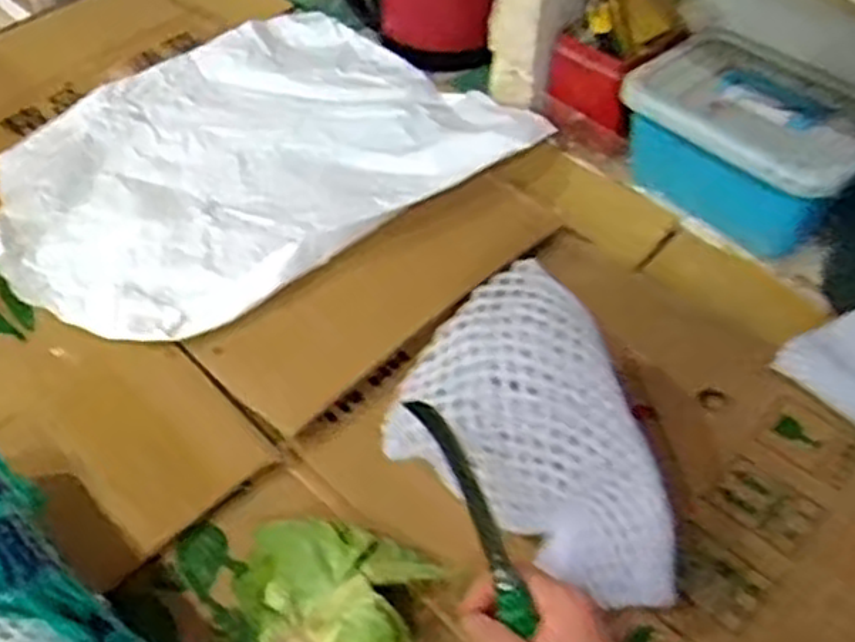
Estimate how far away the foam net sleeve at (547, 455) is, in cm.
57.4
